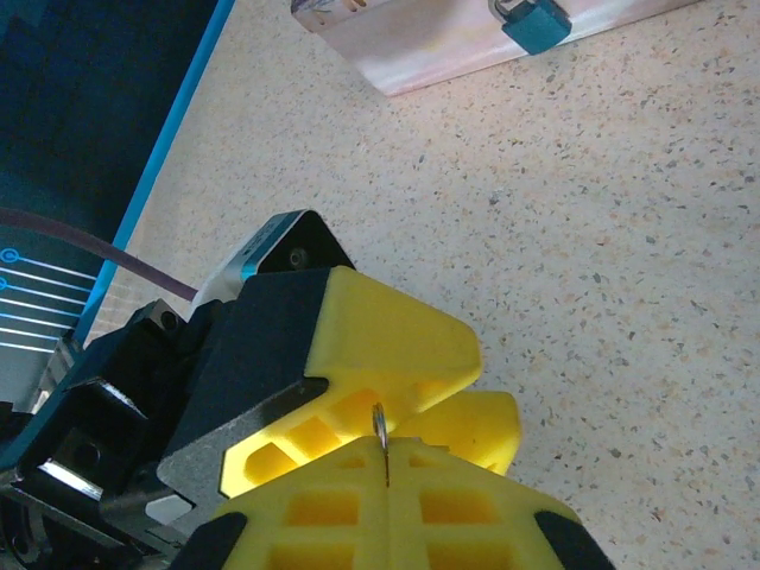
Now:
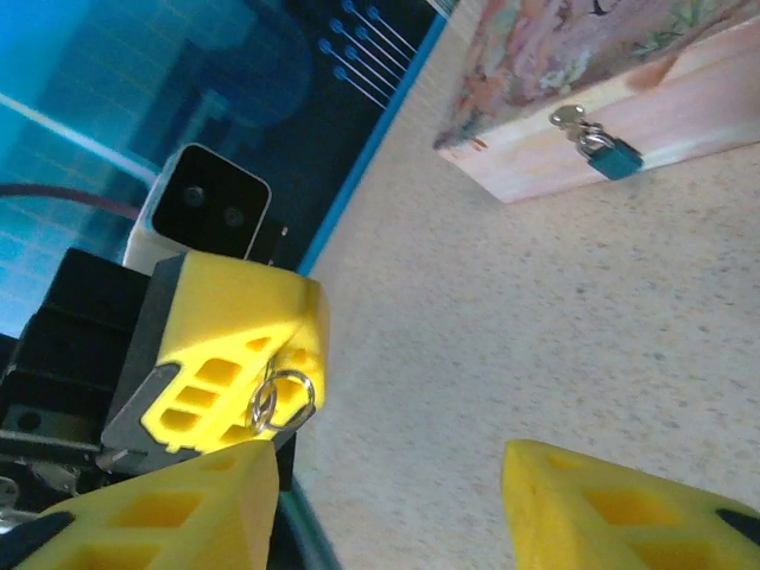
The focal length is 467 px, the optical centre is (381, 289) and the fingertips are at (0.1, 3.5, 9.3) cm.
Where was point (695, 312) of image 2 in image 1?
[639, 220]
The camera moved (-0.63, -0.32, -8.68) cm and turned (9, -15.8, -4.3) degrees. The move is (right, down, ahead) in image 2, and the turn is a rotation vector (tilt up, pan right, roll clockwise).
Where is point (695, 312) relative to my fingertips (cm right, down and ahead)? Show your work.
Match in image 1: (639, 220)
Lens distortion: small
Without the rotation = (639, 220) rotated by (-9, 15.8, 4.3) degrees = (843, 316)
Disparity in x = 843 - 695 = 148 px
Pixels from centre = 843 - 381 = 462 px
Depth = (focal length · move right - pixels from centre · move ahead) / disparity = (467 · (-0.63) - 462 · (-8.68)) / 148 = (-294.21 - (-4010.16)) / 148 = 3715.95 / 148 = 25.1 cm
Right of the camera ≈ 17.1 cm
Down from the camera ≈ 1.3 cm
Offset = (right, down, depth) - fingertips = (17.1, 1.3, 25.1) - (0.1, 3.5, 9.3) = (17.0, -2.2, 15.8) cm
Between the fingers? no
